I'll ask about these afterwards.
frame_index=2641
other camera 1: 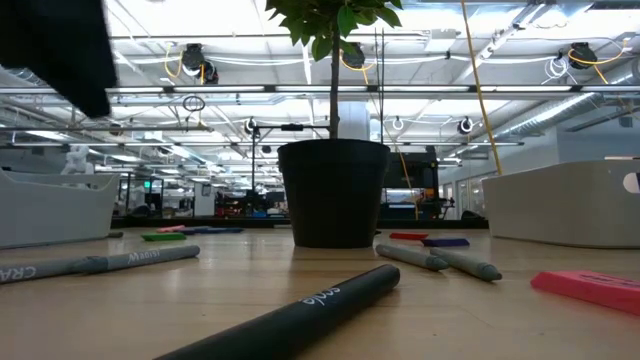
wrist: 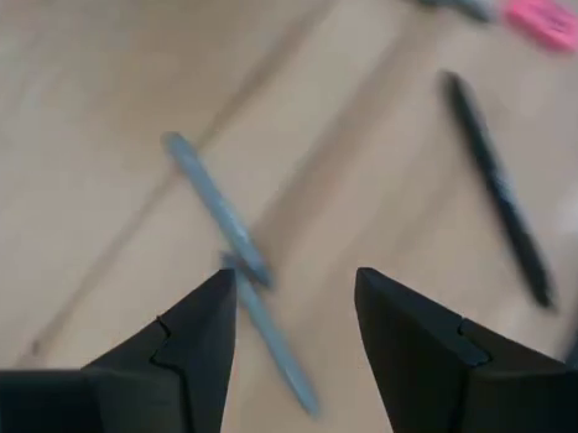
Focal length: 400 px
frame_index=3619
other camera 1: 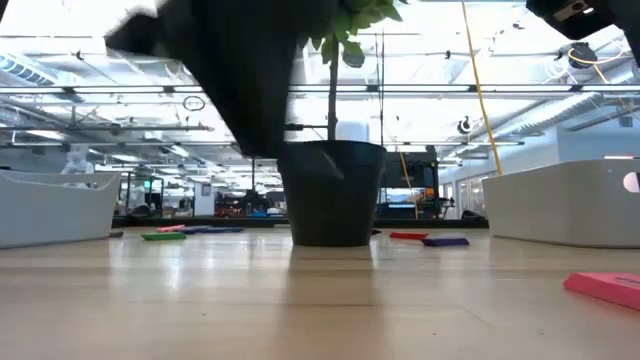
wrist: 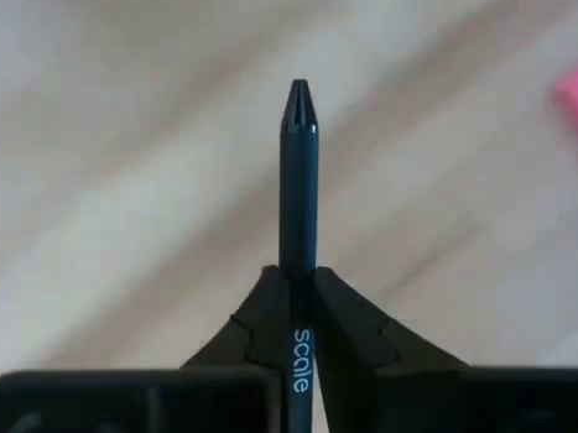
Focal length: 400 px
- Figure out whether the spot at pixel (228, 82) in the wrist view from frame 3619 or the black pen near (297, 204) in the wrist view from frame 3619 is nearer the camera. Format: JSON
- {"answer": "black pen near (297, 204) in the wrist view from frame 3619"}
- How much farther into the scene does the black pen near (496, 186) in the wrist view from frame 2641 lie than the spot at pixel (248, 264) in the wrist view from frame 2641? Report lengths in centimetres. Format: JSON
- {"answer_cm": 3.5}
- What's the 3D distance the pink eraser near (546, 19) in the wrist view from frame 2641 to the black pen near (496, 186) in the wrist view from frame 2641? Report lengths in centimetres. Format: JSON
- {"answer_cm": 11.4}
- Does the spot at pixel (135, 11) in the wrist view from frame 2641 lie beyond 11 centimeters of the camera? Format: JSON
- {"answer": true}
